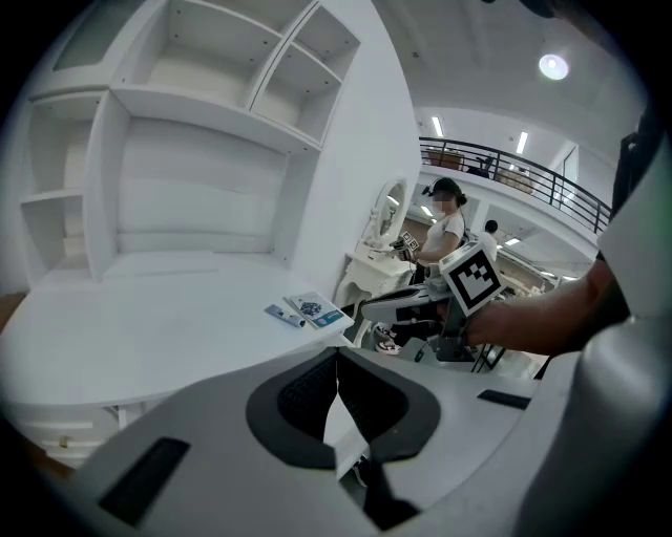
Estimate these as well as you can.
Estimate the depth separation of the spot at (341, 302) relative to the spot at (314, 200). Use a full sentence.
The extra depth of the spot at (341, 302) over the spot at (314, 200) is 65.4 cm.

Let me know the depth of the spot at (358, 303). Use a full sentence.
Looking through the camera, the spot at (358, 303) is about 168.7 cm away.

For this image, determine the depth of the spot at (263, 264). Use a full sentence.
The z-distance from the camera to the spot at (263, 264) is 65.2 cm.

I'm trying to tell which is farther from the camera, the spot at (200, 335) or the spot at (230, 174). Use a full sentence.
Between the spot at (200, 335) and the spot at (230, 174), the more distant from the lens is the spot at (230, 174).

